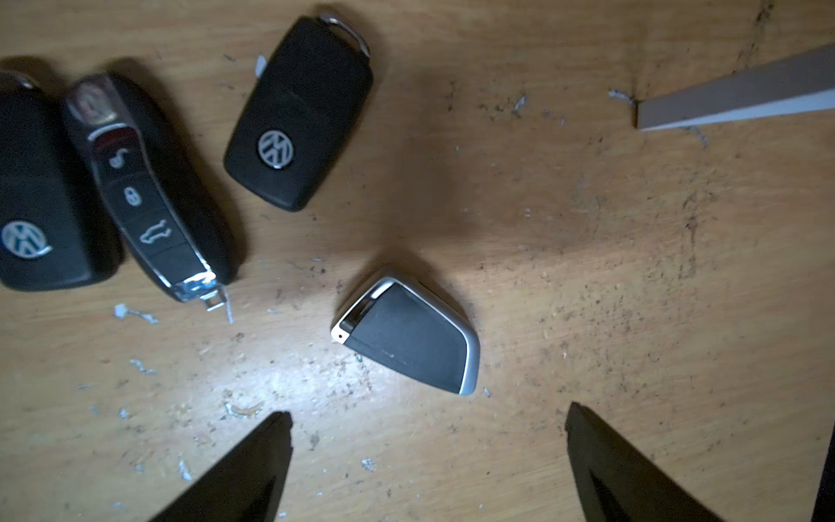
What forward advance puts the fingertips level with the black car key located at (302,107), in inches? Something like 2 inches.
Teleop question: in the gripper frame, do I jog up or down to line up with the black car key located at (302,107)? It's up in the gripper's frame.
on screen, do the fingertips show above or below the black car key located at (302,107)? The fingertips appear below the black car key located at (302,107) in the camera image.
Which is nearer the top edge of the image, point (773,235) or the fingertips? Point (773,235) is nearer the top of the image than the fingertips.
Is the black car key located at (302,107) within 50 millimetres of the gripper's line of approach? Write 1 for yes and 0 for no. 0
